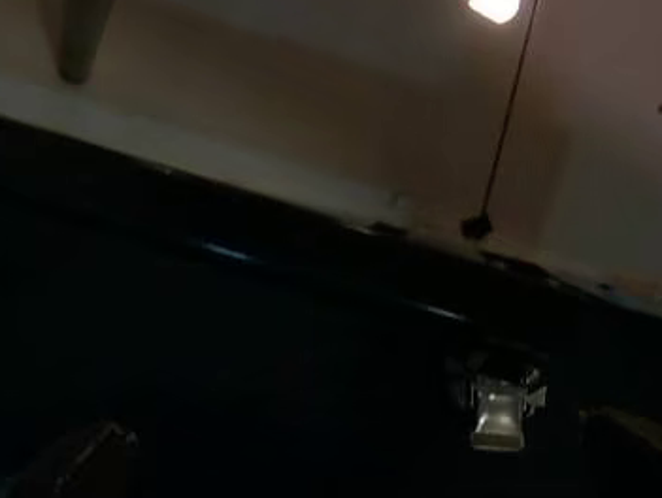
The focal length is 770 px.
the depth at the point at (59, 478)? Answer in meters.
About 0.087 meters
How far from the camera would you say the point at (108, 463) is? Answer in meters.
About 0.101 meters
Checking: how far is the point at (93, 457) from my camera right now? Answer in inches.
About 3.8 inches
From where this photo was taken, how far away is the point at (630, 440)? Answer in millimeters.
About 102 millimeters
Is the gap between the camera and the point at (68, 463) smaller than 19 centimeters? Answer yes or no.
Yes
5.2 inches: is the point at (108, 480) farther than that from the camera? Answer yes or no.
No
